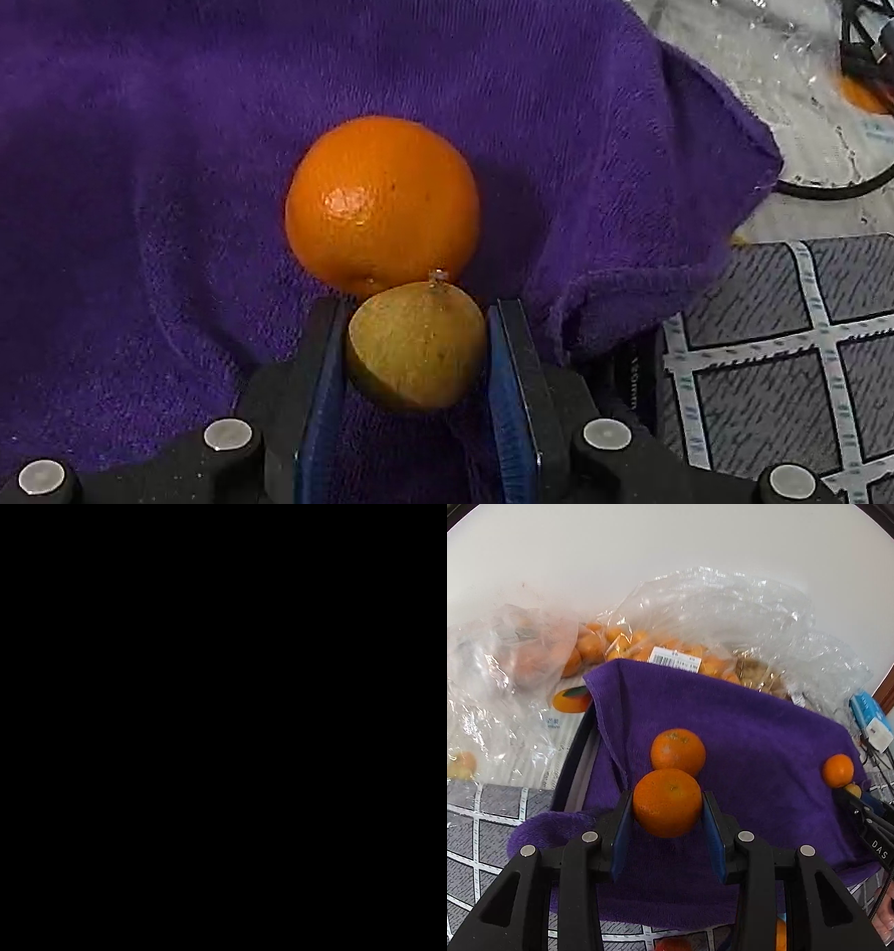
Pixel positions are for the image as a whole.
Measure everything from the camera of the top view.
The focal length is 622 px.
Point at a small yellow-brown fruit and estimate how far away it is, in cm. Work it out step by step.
Position in the image: (415, 345)
Edge pixels: (406, 284), (430, 413)
Size in the image = √((430 − 406)² + (413 − 284)²) = 131 px
True size ≈ 2.4 cm
Distance = focal length × true size / size in the image = 622 × 2.4 / 131 = 11.4 cm
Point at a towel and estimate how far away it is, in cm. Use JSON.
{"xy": [85, 130], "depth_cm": 17.5}
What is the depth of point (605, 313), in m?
0.105
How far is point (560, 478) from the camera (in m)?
0.070
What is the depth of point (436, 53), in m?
0.177
